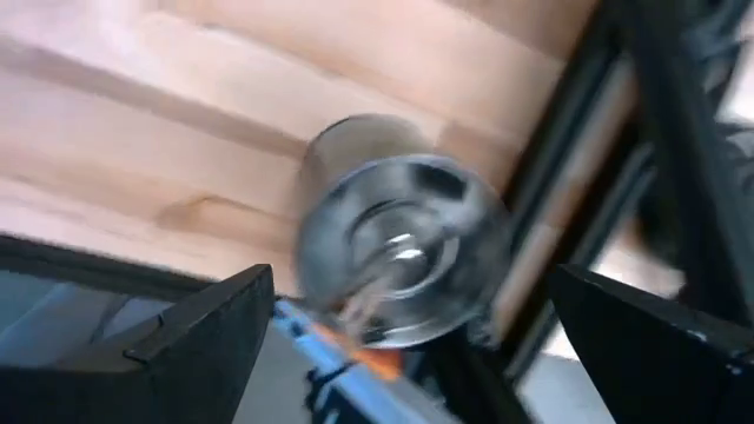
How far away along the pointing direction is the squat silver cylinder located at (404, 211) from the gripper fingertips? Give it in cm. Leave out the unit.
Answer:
3.0
